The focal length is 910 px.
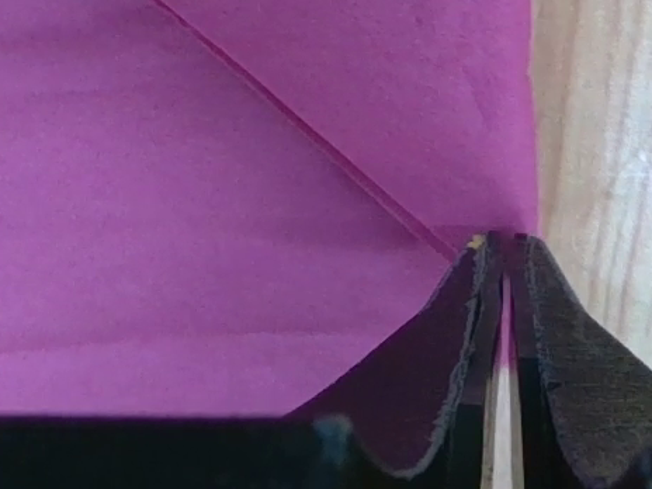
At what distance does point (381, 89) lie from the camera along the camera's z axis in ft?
0.489

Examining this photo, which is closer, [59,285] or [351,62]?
[351,62]

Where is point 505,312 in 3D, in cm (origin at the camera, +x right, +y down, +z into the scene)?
(2.6, 1.0, 13.0)

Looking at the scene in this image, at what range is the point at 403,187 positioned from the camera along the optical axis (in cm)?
15.6

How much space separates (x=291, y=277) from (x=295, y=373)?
0.061 ft

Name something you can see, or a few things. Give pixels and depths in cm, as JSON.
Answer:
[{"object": "napkin", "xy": [23, 142], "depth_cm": 16.3}]

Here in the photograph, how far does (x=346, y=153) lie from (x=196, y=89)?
0.027 m

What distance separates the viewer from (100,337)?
17.6cm

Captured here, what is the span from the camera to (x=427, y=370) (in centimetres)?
9.2

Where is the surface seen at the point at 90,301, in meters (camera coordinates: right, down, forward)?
(-0.040, 0.009, 0.173)

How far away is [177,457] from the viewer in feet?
0.115

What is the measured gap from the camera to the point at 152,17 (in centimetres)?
15.1

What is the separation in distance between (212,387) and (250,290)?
2.1 cm

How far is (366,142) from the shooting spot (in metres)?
0.153

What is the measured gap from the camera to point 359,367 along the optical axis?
9.5 cm
